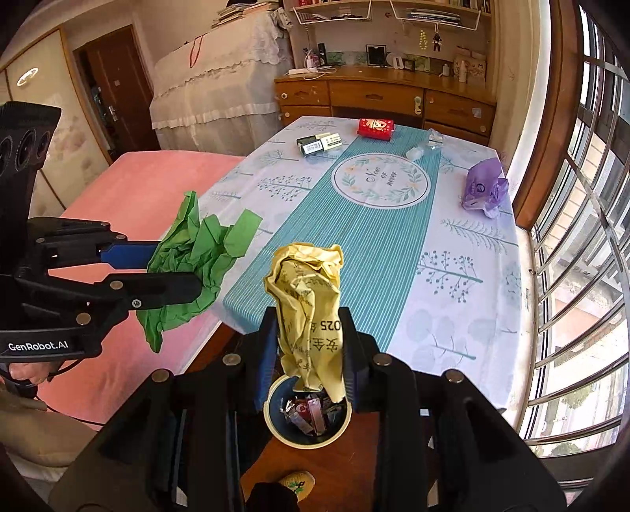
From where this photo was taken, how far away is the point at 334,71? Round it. 44 in
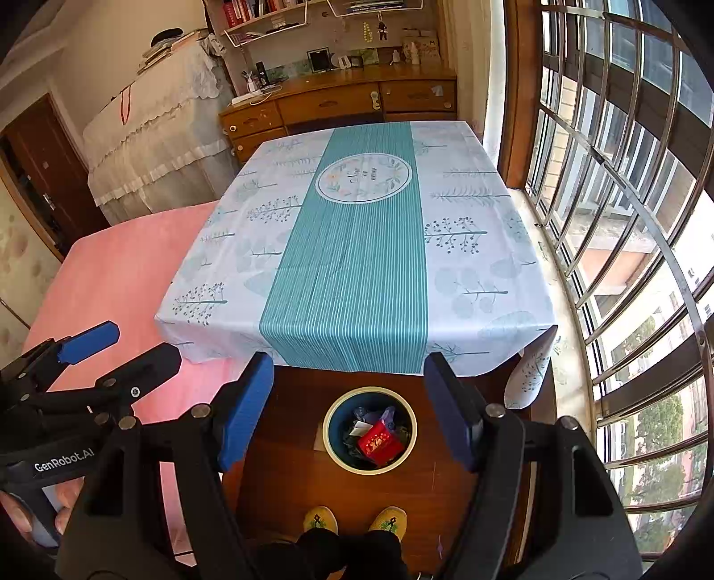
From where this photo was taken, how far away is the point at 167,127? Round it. 45 in
